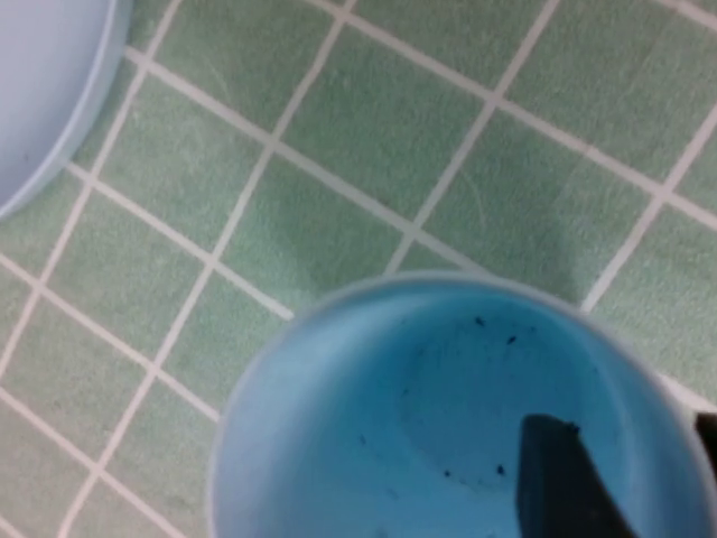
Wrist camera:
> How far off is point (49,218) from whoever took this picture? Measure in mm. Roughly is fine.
245 mm
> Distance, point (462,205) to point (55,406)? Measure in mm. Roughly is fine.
162 mm
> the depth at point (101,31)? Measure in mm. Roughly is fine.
234 mm
